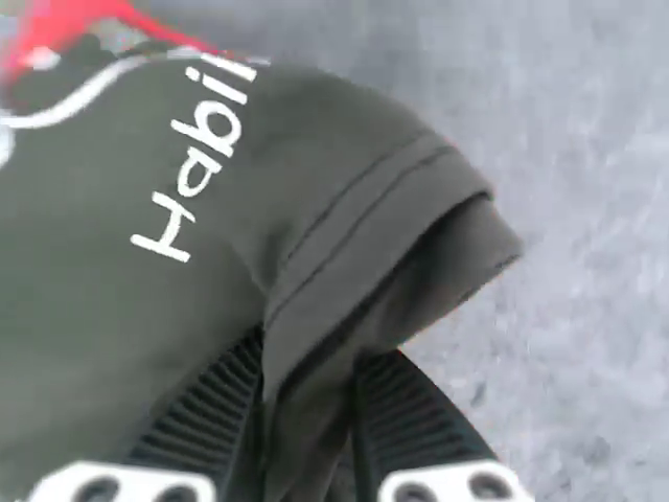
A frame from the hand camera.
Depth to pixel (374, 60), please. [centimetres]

approx. 20.4 centimetres

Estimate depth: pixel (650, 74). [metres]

approx. 0.219 metres

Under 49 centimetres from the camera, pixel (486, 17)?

yes

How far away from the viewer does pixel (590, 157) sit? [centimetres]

approx. 21.5 centimetres

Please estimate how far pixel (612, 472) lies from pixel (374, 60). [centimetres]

approx. 21.4 centimetres

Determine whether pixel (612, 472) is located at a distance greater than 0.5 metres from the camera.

no

